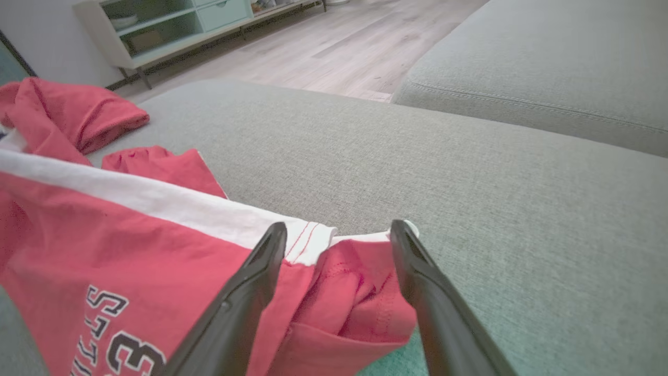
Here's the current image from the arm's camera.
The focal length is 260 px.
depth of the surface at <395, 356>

The surface at <395, 356> sits about 124 mm away.

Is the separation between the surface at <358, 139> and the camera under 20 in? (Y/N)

Y

